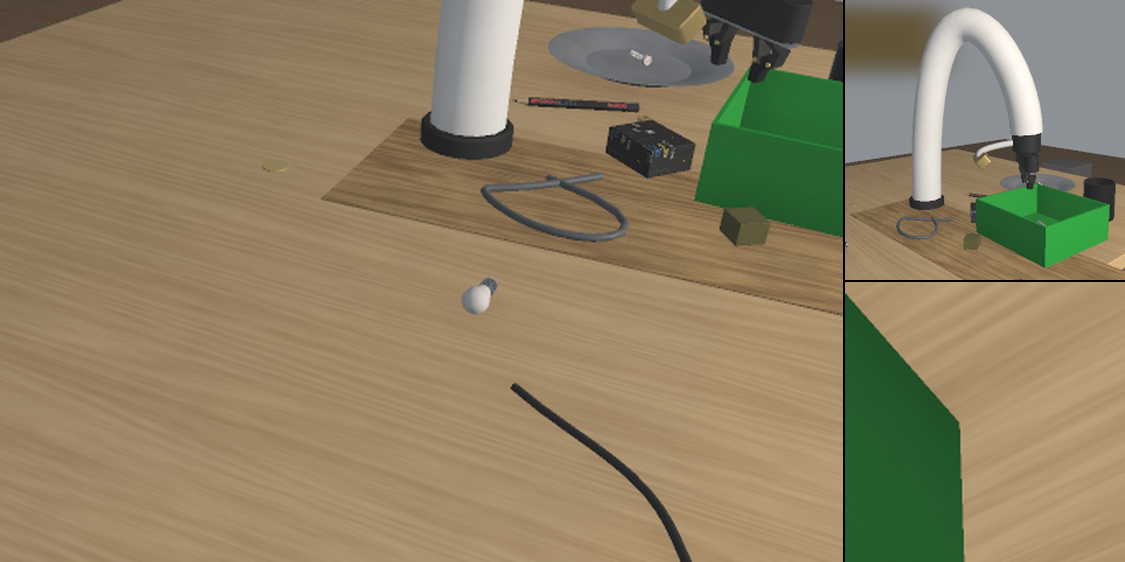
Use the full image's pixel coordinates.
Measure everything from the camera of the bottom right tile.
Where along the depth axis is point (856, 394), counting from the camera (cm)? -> 13.5 centimetres from the camera.
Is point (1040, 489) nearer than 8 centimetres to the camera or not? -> no
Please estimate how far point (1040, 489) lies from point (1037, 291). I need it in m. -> About 0.066 metres apart.
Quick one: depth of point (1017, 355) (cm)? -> Estimated at 16.4 centimetres.
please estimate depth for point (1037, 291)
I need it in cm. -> It's about 15.2 centimetres away.
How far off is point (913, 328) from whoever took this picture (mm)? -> Looks like 157 millimetres.
